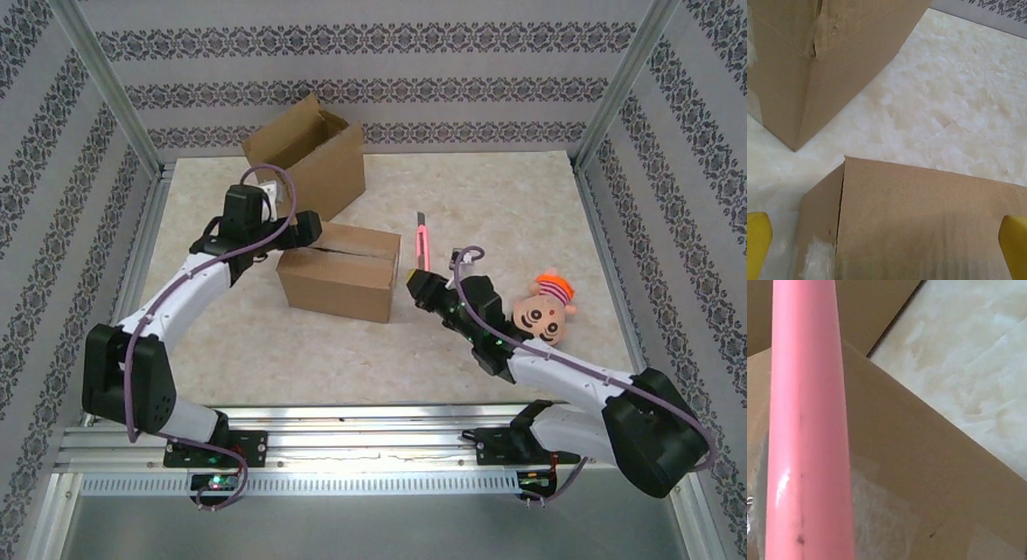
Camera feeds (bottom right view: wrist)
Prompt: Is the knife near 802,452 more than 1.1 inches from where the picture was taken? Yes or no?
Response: Yes.

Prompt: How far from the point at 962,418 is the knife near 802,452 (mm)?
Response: 260 millimetres.

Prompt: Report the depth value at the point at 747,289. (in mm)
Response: 343 millimetres.

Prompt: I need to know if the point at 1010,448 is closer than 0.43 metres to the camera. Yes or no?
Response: Yes.

